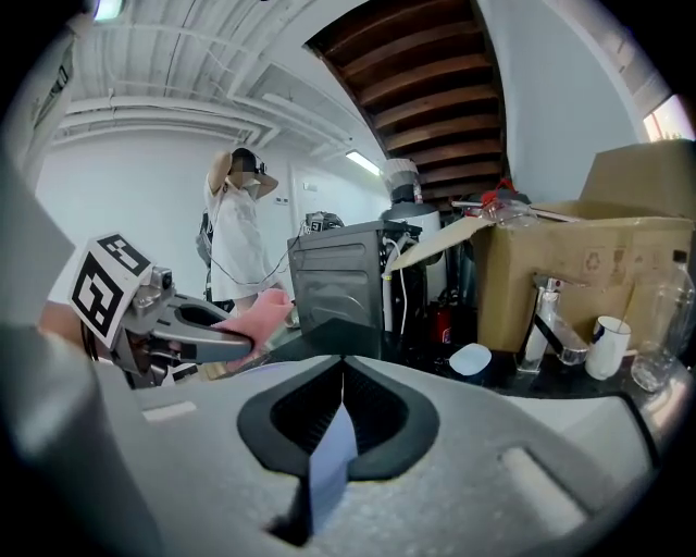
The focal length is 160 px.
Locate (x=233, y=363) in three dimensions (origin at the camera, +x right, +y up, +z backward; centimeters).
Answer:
(-13.1, -10.2, -16.0)

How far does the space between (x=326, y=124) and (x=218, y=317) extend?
243.6 cm

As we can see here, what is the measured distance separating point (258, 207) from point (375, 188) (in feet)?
9.20

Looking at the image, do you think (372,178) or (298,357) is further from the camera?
(372,178)

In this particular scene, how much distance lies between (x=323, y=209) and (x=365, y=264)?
2.34 m

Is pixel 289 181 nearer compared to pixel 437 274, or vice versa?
pixel 437 274

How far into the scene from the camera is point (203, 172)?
50.49 inches

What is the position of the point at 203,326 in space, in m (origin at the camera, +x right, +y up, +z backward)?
(-0.145, -0.052, -0.137)

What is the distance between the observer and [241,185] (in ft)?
2.79

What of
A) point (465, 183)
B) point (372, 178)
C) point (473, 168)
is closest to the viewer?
point (473, 168)

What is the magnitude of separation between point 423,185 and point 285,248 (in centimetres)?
192.7

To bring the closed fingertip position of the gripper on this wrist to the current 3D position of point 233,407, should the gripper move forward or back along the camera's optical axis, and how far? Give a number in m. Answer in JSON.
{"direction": "back", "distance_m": 0.064}

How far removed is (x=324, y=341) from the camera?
396 millimetres

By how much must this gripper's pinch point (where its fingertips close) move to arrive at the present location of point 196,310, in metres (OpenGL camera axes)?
(-0.169, 0.013, -0.049)

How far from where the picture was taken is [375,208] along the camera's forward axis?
3.63 metres

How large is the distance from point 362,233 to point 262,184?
907 mm

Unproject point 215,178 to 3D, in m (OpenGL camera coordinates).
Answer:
(-0.686, 0.524, -0.674)

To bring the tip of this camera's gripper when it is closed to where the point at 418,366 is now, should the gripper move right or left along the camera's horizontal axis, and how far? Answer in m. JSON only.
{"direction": "right", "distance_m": 0.143}

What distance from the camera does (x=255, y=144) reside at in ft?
5.33

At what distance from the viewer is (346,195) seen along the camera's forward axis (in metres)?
2.94

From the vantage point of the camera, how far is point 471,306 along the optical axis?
3.330 feet

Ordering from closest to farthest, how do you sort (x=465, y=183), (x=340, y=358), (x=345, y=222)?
1. (x=340, y=358)
2. (x=465, y=183)
3. (x=345, y=222)

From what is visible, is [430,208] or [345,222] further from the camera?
[345,222]

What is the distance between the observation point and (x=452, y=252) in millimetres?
1510

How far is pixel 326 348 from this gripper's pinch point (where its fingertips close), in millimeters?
279

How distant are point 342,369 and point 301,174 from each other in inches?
107.73

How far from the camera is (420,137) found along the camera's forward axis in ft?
3.98
